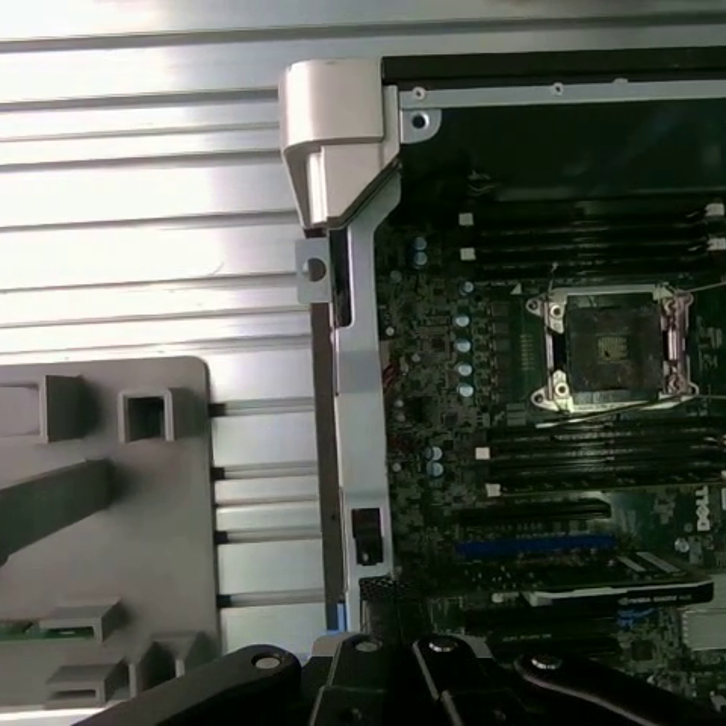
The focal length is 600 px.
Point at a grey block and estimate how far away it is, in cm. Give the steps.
Pixel: (61, 412)
Endpoints: (39, 379), (41, 444)
Size in pixels = sqrt((41 - 39)^2 + (444 - 379)^2) = 65 px
Real size: about 3.6 cm
Depth = focal length * real size / size in pixels = 600 * 3.6 / 65 = 33.2 cm
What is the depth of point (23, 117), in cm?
38.0
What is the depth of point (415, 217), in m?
0.360
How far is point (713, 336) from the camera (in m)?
0.362
